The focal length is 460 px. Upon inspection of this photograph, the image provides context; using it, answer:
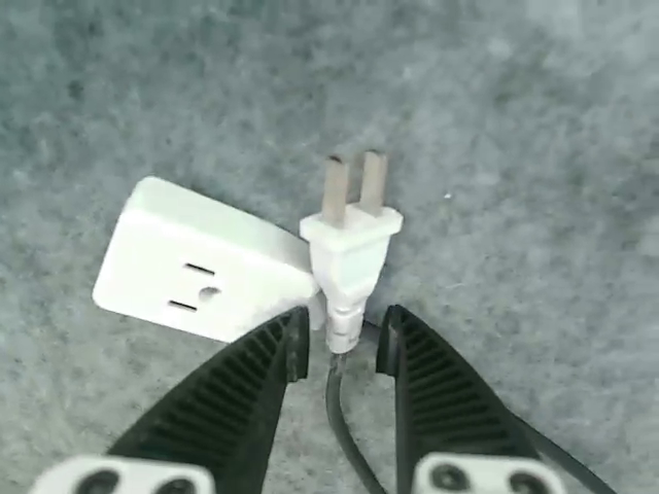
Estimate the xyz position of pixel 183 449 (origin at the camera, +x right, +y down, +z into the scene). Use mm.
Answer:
(-27, 35, 81)

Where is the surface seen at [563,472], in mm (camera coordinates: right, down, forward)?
(74, 74, 153)

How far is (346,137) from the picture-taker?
0.109 metres

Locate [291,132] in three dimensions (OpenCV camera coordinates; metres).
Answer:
(-0.011, -0.027, 0.110)

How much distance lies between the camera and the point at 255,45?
0.102m

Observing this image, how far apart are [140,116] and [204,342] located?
0.232 ft

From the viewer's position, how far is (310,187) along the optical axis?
0.116 m

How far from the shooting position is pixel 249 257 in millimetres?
109

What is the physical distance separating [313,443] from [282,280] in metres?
0.079

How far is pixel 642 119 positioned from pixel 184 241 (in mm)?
102

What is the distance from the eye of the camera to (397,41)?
97mm

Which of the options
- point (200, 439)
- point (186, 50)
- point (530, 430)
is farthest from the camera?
point (530, 430)

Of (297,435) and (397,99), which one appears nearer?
(397,99)

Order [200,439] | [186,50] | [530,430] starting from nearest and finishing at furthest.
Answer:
1. [200,439]
2. [186,50]
3. [530,430]

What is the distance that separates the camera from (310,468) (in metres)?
0.172

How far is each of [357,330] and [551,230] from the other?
0.179 ft

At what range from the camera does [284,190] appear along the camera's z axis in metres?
0.118

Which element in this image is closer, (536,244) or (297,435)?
(536,244)

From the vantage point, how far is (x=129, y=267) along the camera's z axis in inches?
4.22

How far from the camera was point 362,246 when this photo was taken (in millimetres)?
105

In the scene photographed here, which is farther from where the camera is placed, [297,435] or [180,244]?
[297,435]

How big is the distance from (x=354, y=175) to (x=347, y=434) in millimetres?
93

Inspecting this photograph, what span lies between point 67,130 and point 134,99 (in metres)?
0.021
